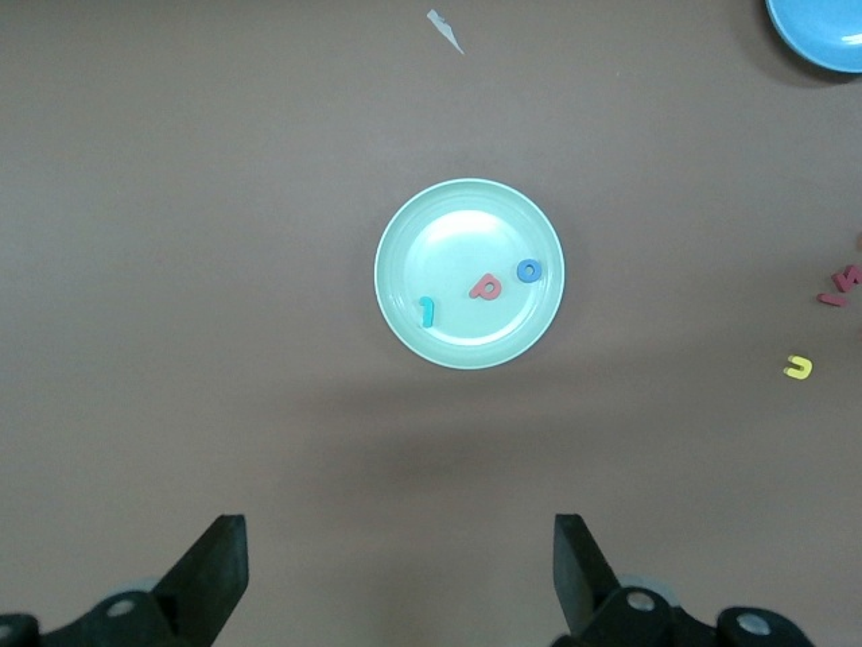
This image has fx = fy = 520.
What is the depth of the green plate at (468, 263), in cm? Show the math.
True size: about 19.7 cm
Edge pixels: (402, 341), (537, 206)
Size in pixels = sqrt((537 - 402)^2 + (341 - 206)^2) = 191 px
Depth = focal length * true size / size in pixels = 520 * 19.7 / 191 = 53.6 cm
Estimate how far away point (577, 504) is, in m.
0.601
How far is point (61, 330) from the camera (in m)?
0.583
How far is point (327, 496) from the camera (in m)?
0.605
